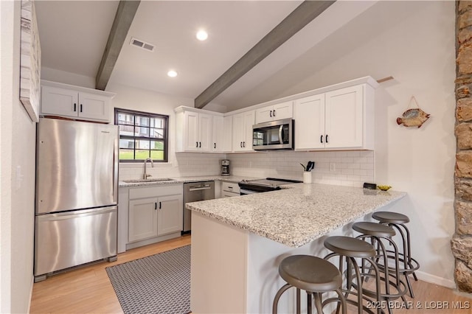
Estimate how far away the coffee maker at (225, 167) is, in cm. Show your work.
Edges: (225, 159), (225, 176)
Physical size ≈ 36.0 cm
Size in pixels = 176 − 159 = 17 px
Focal length ≈ 220 px
Depth = focal length × physical size ÷ size in pixels = 220 × 36.0 ÷ 17 = 465.9 cm
